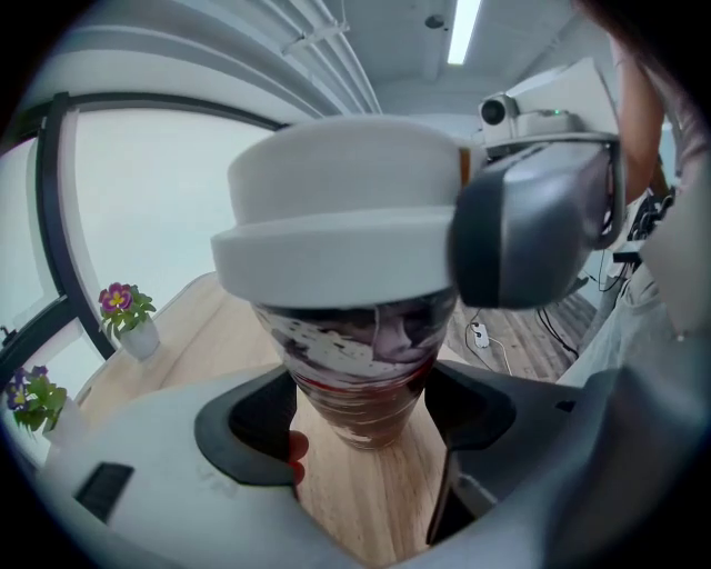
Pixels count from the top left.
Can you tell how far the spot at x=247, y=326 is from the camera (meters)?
0.279 m
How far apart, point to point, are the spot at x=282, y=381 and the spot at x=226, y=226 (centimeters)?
130.9 cm
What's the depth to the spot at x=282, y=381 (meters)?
0.081 m
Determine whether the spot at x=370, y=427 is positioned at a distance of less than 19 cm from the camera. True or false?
true
